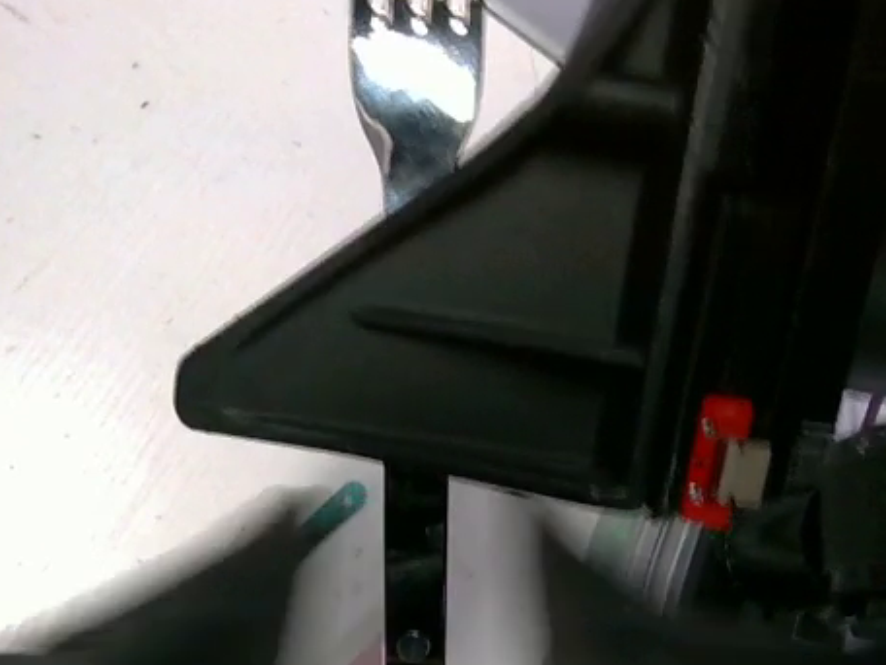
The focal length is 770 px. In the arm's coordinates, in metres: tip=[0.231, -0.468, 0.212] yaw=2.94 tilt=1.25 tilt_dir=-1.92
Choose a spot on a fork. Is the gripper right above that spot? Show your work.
Fork: at (412, 84)
Spot straight below the gripper: (414, 507)
Offset right in the picture ≈ -0.015 m
Offset up in the picture ≈ 0.065 m
Picture right, in the arm's axes = (cos(yaw), sin(yaw)) = (cos(2.94), sin(2.94)) = (-0.980, 0.200)
Picture up, in the arm's axes = (-sin(yaw), cos(yaw)) = (-0.200, -0.980)
Move = offset right × picture right + offset up × picture up = -0.015 × (-0.980, 0.200) + 0.065 × (-0.200, -0.980) = (0.002, -0.067) m
Goal = tip + move = (0.231, -0.468) + (0.002, -0.067) = (0.233, -0.535) m
Distance to move = √(0.002² + (-0.067)²) = 0.067 m
Lined up (within 0.02 m)? 0.067 ≥ 0.02, so no
